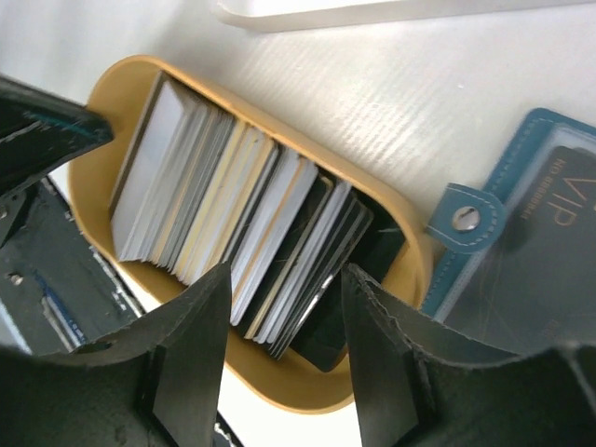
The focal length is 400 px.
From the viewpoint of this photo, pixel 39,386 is 4.0 cm away.
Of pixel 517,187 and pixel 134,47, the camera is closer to pixel 517,187.
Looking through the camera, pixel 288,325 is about 18.7 cm away.
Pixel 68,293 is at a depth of 28.9 cm.
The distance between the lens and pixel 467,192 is 16.7 cm.
